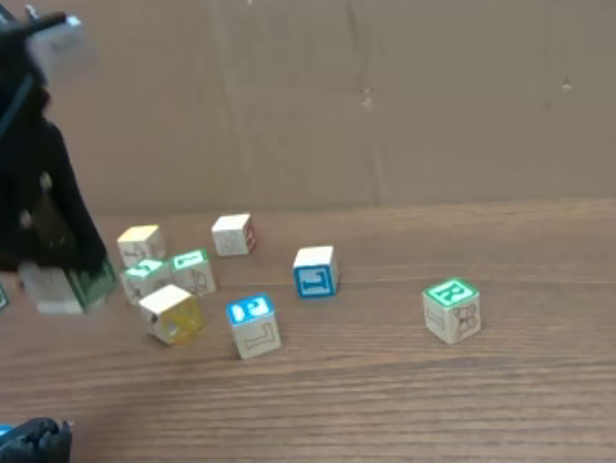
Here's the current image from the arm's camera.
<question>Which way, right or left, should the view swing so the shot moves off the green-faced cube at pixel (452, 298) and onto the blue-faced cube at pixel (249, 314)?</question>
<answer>Left.</answer>
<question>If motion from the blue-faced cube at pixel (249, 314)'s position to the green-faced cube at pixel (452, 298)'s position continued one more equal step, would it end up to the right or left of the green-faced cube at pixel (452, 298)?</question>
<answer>Right.</answer>
